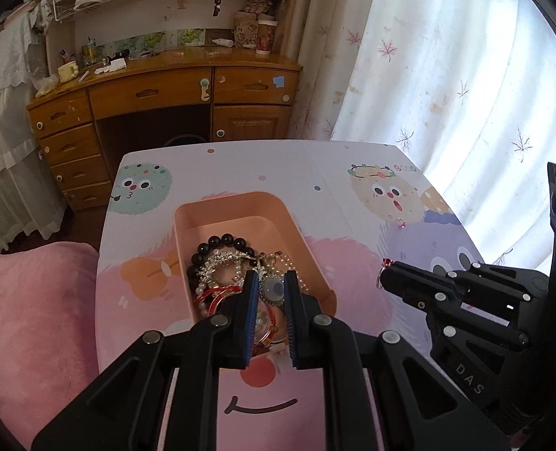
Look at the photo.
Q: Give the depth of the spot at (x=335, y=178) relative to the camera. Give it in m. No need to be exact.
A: 0.39
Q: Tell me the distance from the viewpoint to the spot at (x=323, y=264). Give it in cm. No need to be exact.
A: 28
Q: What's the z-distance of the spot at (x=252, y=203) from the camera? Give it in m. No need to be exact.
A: 0.28
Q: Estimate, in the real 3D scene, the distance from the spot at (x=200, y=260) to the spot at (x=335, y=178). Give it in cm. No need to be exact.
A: 27
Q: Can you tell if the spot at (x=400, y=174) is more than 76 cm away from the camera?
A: No
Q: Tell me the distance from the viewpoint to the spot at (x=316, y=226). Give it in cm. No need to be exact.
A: 31
